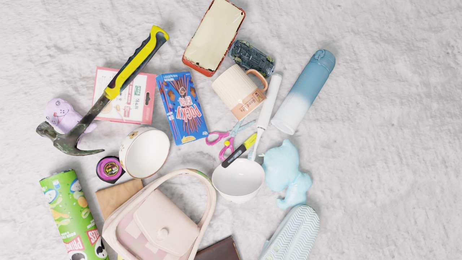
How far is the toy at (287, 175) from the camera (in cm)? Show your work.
Edges: (273, 147), (300, 204)
Real span ≈ 15.0 cm
Span in the image = sqrt((300 - 273)^2 + (204 - 147)^2) = 63 px
Focal length ≈ 330 px
Depth = focal length * real span / span in the image = 330 * 15.0 / 63 = 78.6 cm
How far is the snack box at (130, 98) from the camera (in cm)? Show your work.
Edges: (93, 92), (154, 100)
Real span ≈ 13.5 cm
Span in the image = sqrt((154 - 93)^2 + (100 - 92)^2) = 62 px
Depth = focal length * real span / span in the image = 330 * 13.5 / 62 = 71.9 cm
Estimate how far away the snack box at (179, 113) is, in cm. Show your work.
Edges: (172, 72), (192, 141)
Real span ≈ 15.9 cm
Span in the image = sqrt((192 - 172)^2 + (141 - 72)^2) = 72 px
Depth = focal length * real span / span in the image = 330 * 15.9 / 72 = 72.9 cm
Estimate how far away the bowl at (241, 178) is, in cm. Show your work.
Edges: (211, 180), (264, 180)
Real span ≈ 12.0 cm
Span in the image = 264 - 211 = 53 px
Depth = focal length * real span / span in the image = 330 * 12.0 / 53 = 74.7 cm
